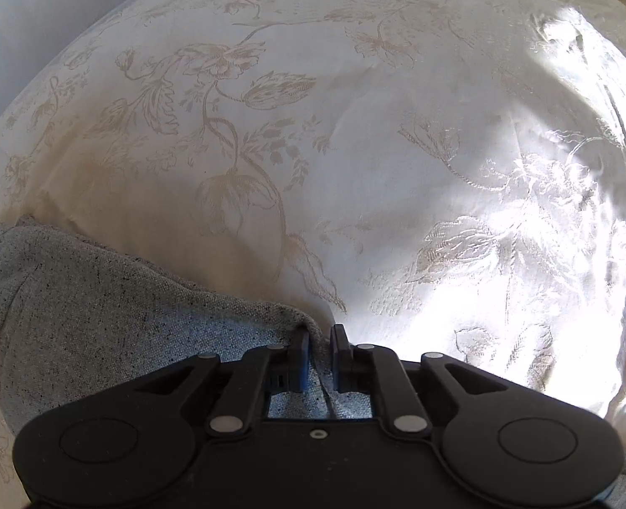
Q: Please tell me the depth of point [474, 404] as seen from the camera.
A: about 6.0 centimeters
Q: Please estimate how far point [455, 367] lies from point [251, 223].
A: about 14.5 centimeters
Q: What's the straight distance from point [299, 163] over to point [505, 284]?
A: about 15.8 centimeters
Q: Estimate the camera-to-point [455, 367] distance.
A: about 8.4 centimeters
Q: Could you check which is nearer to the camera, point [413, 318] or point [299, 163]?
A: point [413, 318]
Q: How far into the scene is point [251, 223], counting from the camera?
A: about 19.1 centimeters
